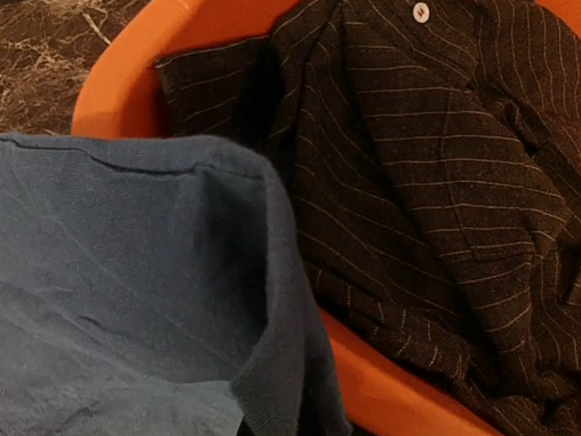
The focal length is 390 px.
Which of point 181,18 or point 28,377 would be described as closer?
point 181,18

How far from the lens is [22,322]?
6.24 inches

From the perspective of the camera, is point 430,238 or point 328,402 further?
point 430,238

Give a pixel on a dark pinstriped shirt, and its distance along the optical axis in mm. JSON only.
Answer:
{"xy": [462, 158], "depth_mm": 168}

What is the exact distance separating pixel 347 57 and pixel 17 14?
0.24 m

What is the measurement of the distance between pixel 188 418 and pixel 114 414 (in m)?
0.04

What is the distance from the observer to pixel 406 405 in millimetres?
96

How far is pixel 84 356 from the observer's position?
6.27 inches

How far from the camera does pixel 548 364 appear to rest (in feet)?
0.54

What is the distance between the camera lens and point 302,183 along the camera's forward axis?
0.507ft

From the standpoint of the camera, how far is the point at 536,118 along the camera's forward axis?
0.19 meters

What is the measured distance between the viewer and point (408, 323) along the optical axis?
13.5 cm

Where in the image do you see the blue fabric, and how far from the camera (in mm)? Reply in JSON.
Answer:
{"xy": [96, 307], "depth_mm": 159}

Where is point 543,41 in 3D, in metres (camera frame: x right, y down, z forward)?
(0.157, -0.106, 0.189)

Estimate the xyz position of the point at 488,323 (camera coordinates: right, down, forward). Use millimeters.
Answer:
(85, 45, 149)

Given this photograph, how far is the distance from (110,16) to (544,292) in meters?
0.32

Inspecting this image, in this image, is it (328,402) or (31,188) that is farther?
(31,188)

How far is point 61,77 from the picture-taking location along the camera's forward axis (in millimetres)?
209
